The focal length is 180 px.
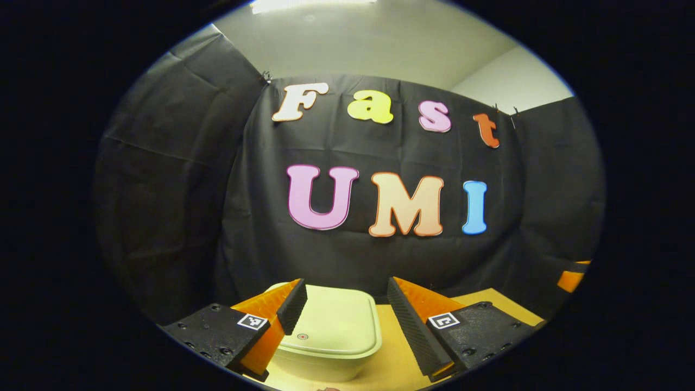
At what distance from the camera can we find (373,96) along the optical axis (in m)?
0.754

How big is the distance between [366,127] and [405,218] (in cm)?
48.3

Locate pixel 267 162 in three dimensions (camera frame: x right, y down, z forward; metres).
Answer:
(-0.367, -0.185, 0.709)

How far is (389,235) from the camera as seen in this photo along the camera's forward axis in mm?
667

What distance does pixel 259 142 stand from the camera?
716 mm

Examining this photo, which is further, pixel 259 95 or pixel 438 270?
pixel 259 95

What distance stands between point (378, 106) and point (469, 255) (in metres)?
0.947

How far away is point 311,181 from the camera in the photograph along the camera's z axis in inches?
27.39

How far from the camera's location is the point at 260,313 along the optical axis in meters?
0.072

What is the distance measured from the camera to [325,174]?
2.279 feet

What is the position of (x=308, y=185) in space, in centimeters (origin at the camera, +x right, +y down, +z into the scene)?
(-16.4, -5.6, 69.4)

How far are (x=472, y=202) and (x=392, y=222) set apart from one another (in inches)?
15.71

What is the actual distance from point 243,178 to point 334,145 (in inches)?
18.19

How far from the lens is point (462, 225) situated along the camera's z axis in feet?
2.099

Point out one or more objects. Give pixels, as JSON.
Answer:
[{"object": "pale green garbage bin", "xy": [325, 347]}, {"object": "wooden desktop", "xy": [399, 364]}]

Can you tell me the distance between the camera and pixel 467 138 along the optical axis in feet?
2.238
